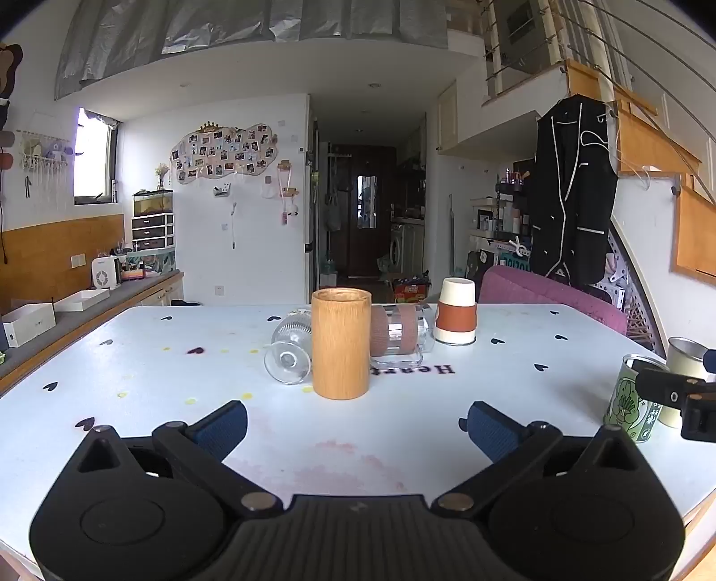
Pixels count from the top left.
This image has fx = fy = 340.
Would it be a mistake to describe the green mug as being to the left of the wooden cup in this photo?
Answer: Yes.
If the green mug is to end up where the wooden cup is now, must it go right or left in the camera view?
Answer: Left.
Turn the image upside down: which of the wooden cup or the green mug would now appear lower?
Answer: The wooden cup.
